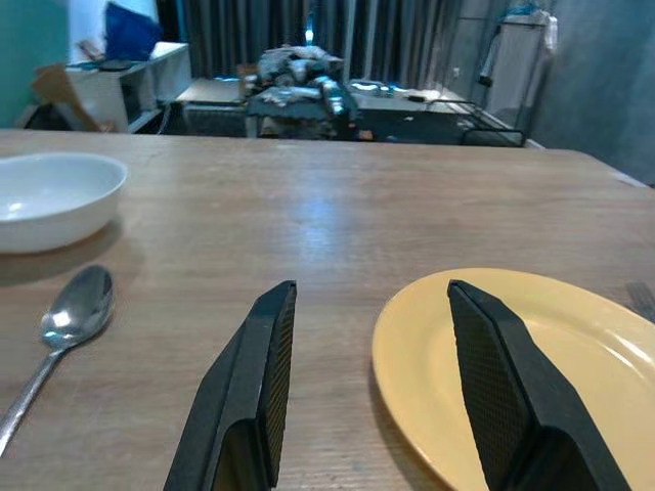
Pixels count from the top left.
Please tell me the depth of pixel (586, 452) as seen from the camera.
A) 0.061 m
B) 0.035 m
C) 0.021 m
A) 0.061 m
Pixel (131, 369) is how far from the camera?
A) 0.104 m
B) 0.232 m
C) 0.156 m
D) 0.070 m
B) 0.232 m
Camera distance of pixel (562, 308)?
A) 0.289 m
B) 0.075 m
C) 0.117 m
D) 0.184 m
A) 0.289 m
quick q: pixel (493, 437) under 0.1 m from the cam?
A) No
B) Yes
B) Yes
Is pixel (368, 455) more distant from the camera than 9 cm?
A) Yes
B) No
A) Yes
